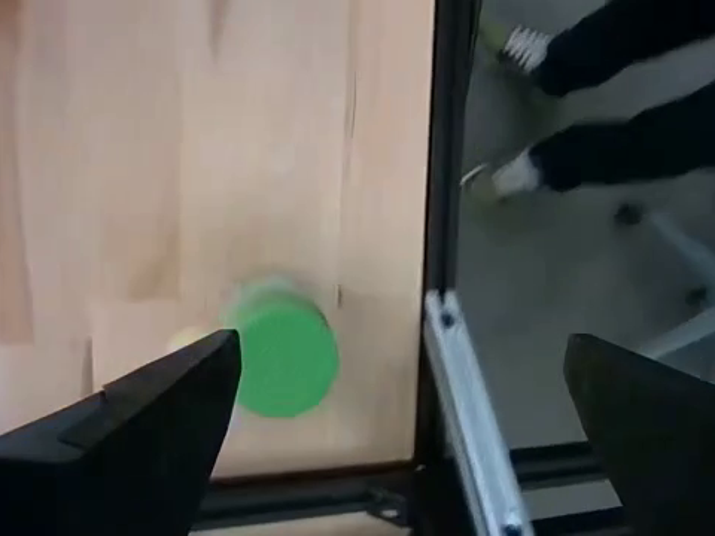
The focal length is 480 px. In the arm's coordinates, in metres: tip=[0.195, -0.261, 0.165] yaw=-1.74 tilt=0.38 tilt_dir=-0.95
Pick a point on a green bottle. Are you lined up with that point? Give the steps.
Green bottle: pixel (280, 350)
Spot straight below the gripper: (303, 279)
Gap right in the image ≈ -0.022 m
Gap up in the image ≈ -0.019 m
Image right, in the arm's axes = (cos(yaw), sin(yaw)) = (cos(-1.74), sin(-1.74)) = (-0.168, -0.986)
Image up, in the arm's axes = (-sin(yaw), cos(yaw)) = (0.986, -0.168)
Move = gap right × image right + gap up × image up = -0.022 × (-0.168, -0.986) + (-0.019) × (0.986, -0.168) = (-0.015, 0.025) m
Target = tip + move = (0.195, -0.261) + (-0.015, 0.025) = (0.180, -0.236) m
Distance to move = √((-0.015)² + 0.025²) = 0.029 m
Lined up (within 0.02 m)? 0.029 ≥ 0.02, so no
